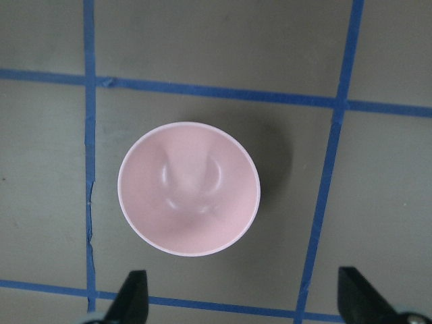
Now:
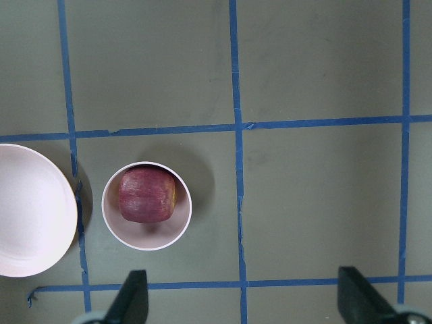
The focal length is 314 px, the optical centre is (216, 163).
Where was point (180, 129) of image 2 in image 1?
[3, 72]
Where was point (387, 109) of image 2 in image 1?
[315, 84]
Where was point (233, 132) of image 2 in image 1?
[83, 88]
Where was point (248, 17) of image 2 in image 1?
out of view
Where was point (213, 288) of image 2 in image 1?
[53, 294]
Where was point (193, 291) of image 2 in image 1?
[27, 294]
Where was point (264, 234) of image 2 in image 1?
[122, 237]
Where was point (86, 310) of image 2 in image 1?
out of view
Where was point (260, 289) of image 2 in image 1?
hidden
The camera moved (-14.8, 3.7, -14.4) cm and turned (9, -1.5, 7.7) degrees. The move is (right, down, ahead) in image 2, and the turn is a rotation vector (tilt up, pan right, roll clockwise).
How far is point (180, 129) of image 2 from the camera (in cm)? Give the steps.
In image 1: (3, 72)
Lens distortion: small
Corrected for the turn = (3, 72) rotated by (-9, 1.5, -7.7) degrees = (13, 152)
Parallax in x = 13 - 180 = -167 px
Pixels from centre = 13 - 216 = -203 px
Depth = (focal length * move right - pixels from centre * move ahead) / parallax = (314 * (-14.8) - (-203) * (-14.4)) / (-167) = (-4647.2 - 2923.2) / (-167) = -7570.4 / (-167) = 45.3 cm
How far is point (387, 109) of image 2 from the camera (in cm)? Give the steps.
In image 1: (315, 84)
Lens distortion: small
Corrected for the turn = (315, 84) rotated by (-9, 1.5, -7.7) degrees = (313, 122)
Parallax in x = 313 - 387 = -74 px
Pixels from centre = 313 - 216 = 97 px
Depth = (focal length * move right - pixels from centre * move ahead) / parallax = (314 * (-14.8) - 97 * (-14.4)) / (-74) = (-4647.2 - (-1396.8)) / (-74) = -3250.4 / (-74) = 43.9 cm
